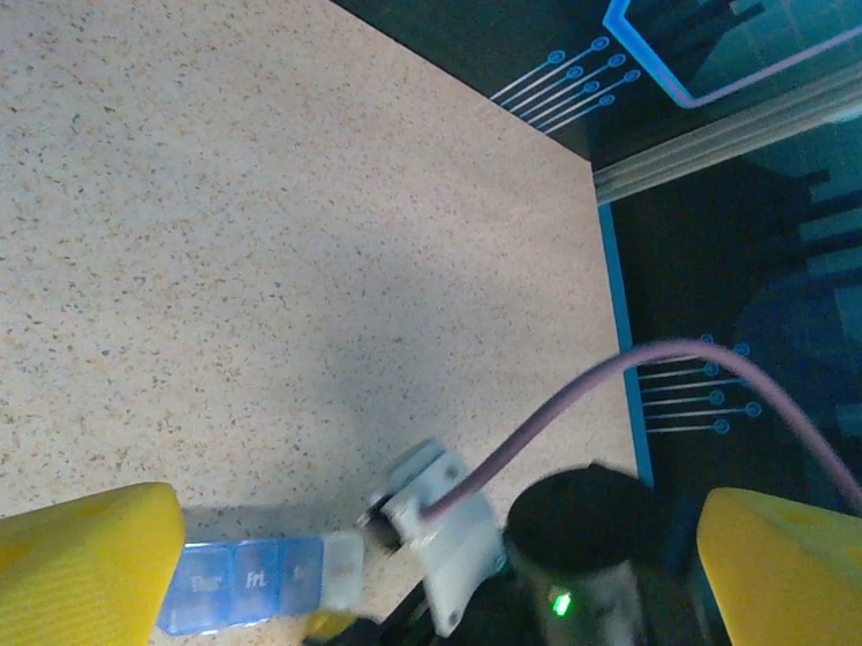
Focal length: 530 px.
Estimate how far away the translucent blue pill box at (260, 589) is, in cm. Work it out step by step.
Real size ~ 4.3 cm
Edge pixels: (257, 540), (263, 621)
Apparent size = sqrt((263 - 257)**2 + (621 - 540)**2) = 81 px
Depth = focal length * real size / apparent size = 530 * 4.3 / 81 = 28.1 cm
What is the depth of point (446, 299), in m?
0.46
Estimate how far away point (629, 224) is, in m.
0.77
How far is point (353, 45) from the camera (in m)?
0.44
